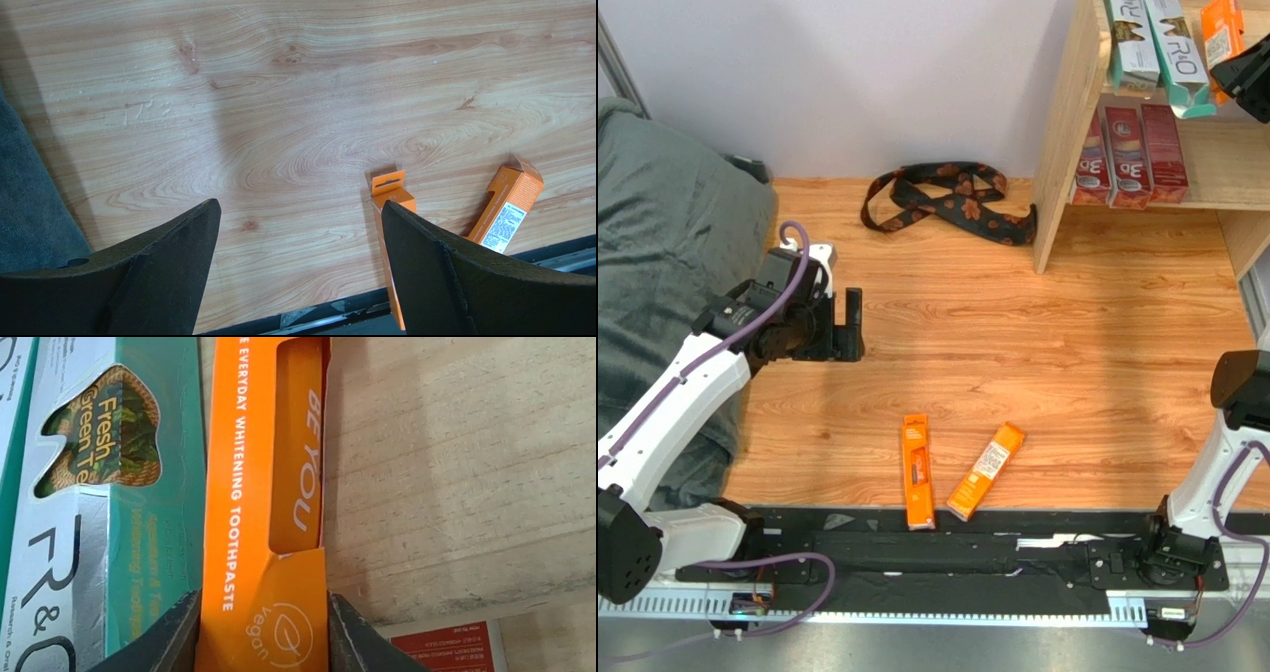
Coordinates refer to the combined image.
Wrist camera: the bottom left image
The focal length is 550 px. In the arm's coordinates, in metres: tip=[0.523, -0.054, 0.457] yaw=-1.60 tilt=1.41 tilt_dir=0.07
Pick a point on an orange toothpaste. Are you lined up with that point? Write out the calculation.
Orange toothpaste: at (267, 422)
Going straight down, the gripper lands at: (295, 617)
Offset right in the picture ~ 0.024 m (measured in the arm's xy plane; from this camera angle, the point appears left of the landing spot)
Offset up in the picture ~ 0.025 m
Picture right, in the arm's axes = (cos(yaw), sin(yaw)) = (cos(-1.60), sin(-1.60)) = (-0.029, -1.000)
Picture up, in the arm's axes = (-sin(yaw), cos(yaw)) = (1.000, -0.029)
Move = offset right * picture right + offset up * picture up = 0.024 * (-0.029, -1.000) + 0.025 * (1.000, -0.029) = (0.024, -0.025) m
New position = tip + move = (0.523, -0.054) + (0.024, -0.025) = (0.547, -0.079) m
Length of the move = sqrt(0.024**2 + (-0.025)**2) = 0.035 m
Lined up (within 0.02 m)? 0.035 >= 0.02, so no
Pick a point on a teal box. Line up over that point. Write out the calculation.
Teal box: at (121, 486)
Going straight down, the gripper lands at: (295, 617)
Offset right in the picture ~ -0.037 m
Offset up in the picture ~ 0.038 m
Picture right, in the arm's axes = (cos(yaw), sin(yaw)) = (cos(-1.60), sin(-1.60)) = (-0.029, -1.000)
Picture up, in the arm's axes = (-sin(yaw), cos(yaw)) = (1.000, -0.029)
Move = offset right * picture right + offset up * picture up = -0.037 * (-0.029, -1.000) + 0.038 * (1.000, -0.029) = (0.039, 0.036) m
New position = tip + move = (0.523, -0.054) + (0.039, 0.036) = (0.562, -0.018) m
Length of the move = sqrt(0.039**2 + 0.036**2) = 0.053 m
Lined up before the move (within 0.02 m)? 0.053 >= 0.02, so no
